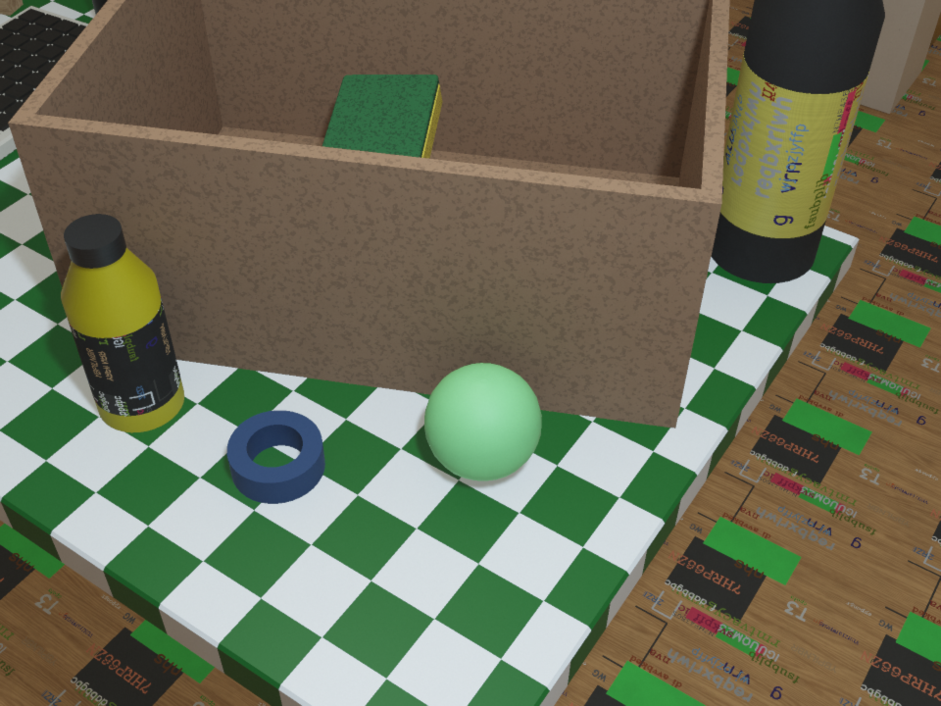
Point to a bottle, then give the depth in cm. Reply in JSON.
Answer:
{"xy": [120, 327], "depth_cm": 62.9}

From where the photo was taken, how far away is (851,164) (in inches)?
82.53

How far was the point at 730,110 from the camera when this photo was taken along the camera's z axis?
2217 millimetres

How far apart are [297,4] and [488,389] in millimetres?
358

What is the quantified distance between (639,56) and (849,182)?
4.522 feet

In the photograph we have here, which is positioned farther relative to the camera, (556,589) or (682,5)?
(682,5)

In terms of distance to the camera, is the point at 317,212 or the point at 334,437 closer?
the point at 317,212

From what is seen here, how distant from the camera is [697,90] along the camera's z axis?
763 millimetres

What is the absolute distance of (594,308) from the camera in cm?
63.7

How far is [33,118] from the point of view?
2.039 feet

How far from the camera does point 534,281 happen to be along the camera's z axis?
631mm

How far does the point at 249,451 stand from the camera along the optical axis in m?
0.664

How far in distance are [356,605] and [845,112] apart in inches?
16.17

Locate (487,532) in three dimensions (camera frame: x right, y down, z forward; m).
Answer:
(0.010, 0.100, 0.638)

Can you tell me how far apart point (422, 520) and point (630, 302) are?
0.167 meters

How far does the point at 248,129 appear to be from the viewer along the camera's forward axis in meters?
0.906

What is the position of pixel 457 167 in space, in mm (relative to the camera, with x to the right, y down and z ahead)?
(-7, -96, 593)
